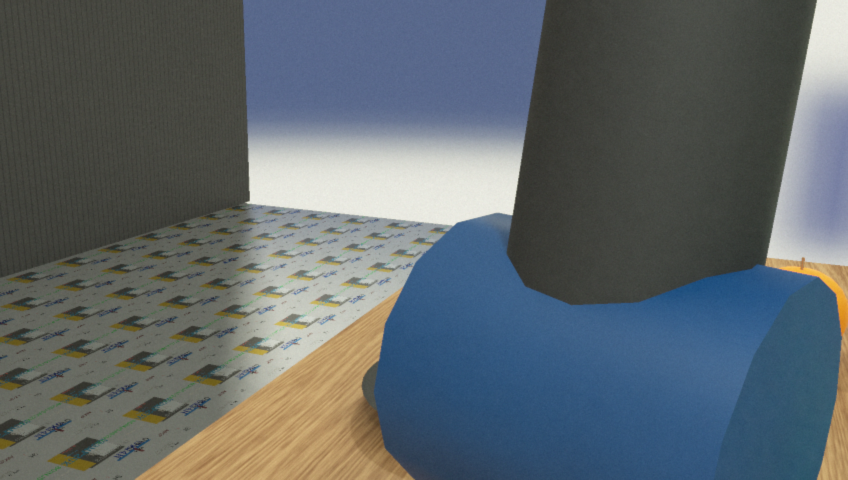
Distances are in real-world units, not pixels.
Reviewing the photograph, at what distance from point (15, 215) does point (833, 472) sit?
13.542ft

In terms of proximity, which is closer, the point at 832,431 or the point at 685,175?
the point at 685,175

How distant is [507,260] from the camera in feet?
0.71

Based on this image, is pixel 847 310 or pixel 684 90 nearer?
pixel 684 90

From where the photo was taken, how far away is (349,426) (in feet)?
1.71

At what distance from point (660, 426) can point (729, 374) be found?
0.059ft

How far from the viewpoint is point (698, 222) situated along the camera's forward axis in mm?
186

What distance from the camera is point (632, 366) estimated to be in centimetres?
17.8

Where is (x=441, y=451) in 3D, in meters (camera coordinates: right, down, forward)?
(0.005, 0.057, 0.213)

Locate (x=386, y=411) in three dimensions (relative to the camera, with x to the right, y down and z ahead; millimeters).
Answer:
(-11, 49, 224)

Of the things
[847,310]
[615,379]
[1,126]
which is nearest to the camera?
[615,379]

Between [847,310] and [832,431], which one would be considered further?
[847,310]

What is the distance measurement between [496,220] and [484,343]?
5.2cm

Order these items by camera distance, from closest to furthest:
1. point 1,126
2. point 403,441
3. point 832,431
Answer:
point 403,441
point 832,431
point 1,126

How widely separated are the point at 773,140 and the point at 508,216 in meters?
0.08

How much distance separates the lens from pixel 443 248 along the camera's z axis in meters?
0.23

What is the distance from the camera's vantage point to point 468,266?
21.9cm

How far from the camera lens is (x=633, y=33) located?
185mm

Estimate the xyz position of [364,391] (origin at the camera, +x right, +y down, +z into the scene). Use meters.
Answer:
(-0.040, 0.101, 0.528)

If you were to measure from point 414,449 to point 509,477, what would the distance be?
0.113ft

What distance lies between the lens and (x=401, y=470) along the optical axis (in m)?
0.47

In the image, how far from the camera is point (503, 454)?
0.20 m

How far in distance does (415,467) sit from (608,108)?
0.378 feet
